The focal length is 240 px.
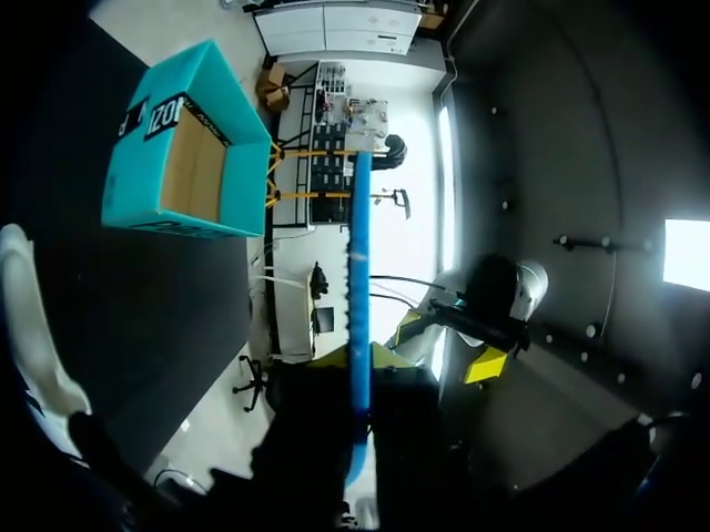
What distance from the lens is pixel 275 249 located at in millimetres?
3051

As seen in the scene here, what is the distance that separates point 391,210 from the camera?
305.2 cm

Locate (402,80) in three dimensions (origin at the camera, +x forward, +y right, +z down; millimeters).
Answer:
(2643, 616, -2646)

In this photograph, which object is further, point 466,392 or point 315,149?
point 466,392

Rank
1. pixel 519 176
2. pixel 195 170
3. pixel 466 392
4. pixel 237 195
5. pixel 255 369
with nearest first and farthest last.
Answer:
pixel 195 170 → pixel 237 195 → pixel 255 369 → pixel 519 176 → pixel 466 392

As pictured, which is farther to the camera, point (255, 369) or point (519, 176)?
point (519, 176)

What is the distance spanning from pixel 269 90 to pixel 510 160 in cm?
326.7

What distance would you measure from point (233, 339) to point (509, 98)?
3.862 metres

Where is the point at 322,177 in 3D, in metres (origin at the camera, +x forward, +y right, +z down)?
(2.603, -0.445, -0.969)

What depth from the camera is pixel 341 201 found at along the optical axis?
2638mm

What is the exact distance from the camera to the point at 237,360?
1997 mm

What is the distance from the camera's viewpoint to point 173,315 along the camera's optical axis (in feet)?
1.204

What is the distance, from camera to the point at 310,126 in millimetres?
2533

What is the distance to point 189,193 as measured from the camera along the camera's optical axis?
1.351ft

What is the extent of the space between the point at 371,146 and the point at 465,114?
156.3 centimetres

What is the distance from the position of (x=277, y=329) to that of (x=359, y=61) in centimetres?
394.4

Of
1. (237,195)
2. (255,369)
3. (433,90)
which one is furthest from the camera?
(433,90)

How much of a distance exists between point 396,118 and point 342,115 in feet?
2.639

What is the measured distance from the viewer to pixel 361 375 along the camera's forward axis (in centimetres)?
7.1

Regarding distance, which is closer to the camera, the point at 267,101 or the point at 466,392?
the point at 267,101

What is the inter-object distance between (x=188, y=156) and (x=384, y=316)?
2.951m

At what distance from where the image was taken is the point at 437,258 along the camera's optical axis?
10.463 feet

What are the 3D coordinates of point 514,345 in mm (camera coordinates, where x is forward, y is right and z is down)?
(193, 160, 89)
